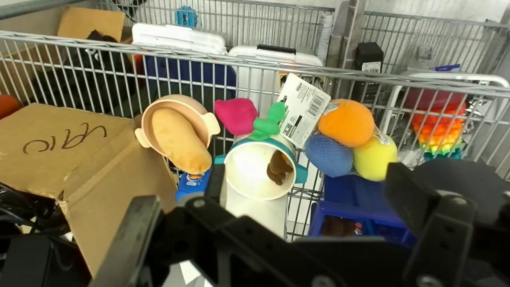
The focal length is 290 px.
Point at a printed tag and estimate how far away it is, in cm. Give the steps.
Location: (305, 100)
Edge pixels: (282, 136), (310, 84)
Size in the image = √((310 - 282)² + (136 - 84)²) = 59 px
Physical size ≈ 10.0 cm
Depth = focal length · physical size / size in the image = 290 · 10.0 / 59 = 49.2 cm
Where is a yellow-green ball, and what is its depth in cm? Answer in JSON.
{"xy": [374, 154], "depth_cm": 44.6}
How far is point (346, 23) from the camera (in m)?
0.90
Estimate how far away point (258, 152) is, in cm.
53.5
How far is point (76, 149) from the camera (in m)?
0.47
